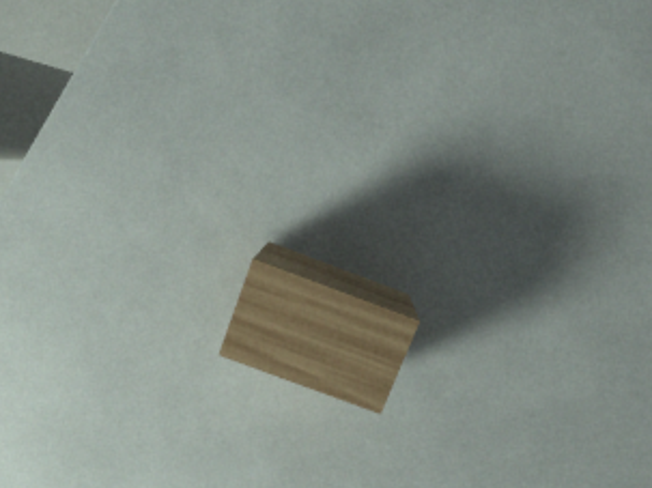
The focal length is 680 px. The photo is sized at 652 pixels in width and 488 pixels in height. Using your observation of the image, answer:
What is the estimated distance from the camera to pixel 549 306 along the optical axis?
0.341 metres

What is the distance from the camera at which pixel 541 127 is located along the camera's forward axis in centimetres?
33.0

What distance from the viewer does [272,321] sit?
0.289 m

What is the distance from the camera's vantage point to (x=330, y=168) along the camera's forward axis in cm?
33.7

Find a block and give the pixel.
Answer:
(321, 327)

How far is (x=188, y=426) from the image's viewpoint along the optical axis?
0.357 m
